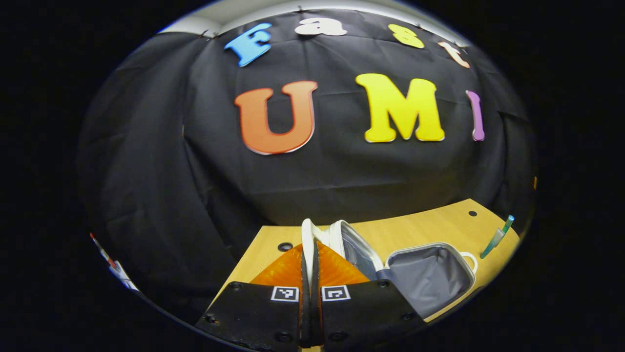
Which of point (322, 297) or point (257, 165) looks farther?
point (257, 165)

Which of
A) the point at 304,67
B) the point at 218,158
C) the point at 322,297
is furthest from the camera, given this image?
the point at 218,158

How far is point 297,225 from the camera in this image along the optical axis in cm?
61.1

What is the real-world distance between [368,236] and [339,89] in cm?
57.9

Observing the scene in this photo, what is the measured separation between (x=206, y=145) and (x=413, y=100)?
2.665 ft

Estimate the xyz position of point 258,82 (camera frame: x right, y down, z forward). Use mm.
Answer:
(-197, -414, 463)

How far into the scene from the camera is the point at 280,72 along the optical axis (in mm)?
446

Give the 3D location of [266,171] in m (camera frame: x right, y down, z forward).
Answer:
(-0.159, -0.030, 0.548)

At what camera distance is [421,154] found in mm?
460

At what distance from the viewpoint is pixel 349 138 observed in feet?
1.605

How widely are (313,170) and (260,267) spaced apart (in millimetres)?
388

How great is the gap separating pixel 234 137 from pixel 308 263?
22.38 inches

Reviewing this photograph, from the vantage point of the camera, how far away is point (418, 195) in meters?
0.514

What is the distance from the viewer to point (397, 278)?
10.16 inches

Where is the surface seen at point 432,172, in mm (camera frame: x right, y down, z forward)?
(473, -28, 472)

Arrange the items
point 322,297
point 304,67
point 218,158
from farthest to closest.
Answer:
point 218,158 > point 304,67 > point 322,297

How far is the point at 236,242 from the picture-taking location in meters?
0.651

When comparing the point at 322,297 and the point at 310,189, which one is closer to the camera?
the point at 322,297

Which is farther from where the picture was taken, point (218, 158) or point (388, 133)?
point (218, 158)

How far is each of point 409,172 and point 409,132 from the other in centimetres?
16.4

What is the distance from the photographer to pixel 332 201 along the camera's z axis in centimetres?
55.7

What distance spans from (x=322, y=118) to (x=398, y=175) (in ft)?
1.151

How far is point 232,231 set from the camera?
63.6 centimetres
